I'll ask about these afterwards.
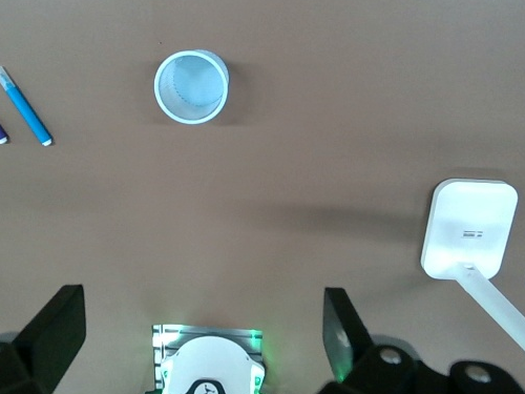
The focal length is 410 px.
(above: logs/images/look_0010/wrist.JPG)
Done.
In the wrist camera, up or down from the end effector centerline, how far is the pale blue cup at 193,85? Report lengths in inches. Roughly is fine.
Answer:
up 4 inches
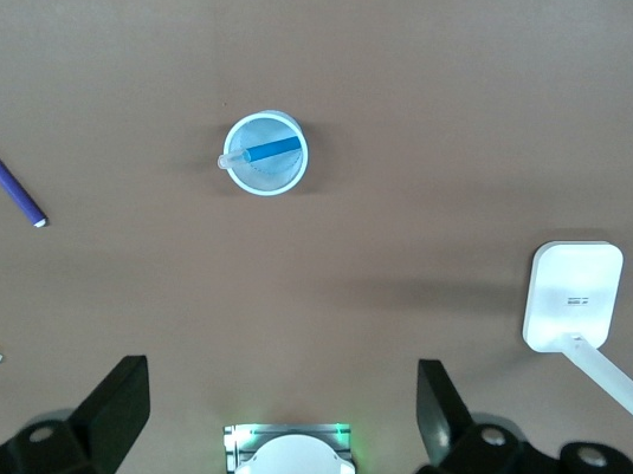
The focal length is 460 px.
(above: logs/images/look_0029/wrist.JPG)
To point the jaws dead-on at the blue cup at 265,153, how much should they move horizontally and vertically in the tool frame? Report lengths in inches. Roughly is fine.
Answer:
left 2 inches and up 3 inches
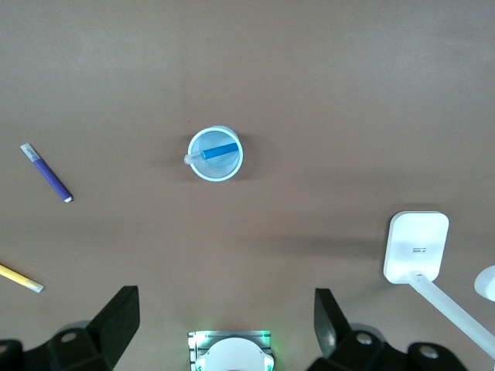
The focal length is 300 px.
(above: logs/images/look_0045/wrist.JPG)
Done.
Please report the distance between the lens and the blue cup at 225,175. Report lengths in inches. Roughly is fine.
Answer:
approximately 20 inches
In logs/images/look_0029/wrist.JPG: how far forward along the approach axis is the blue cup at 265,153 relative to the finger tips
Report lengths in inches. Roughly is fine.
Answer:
approximately 15 inches
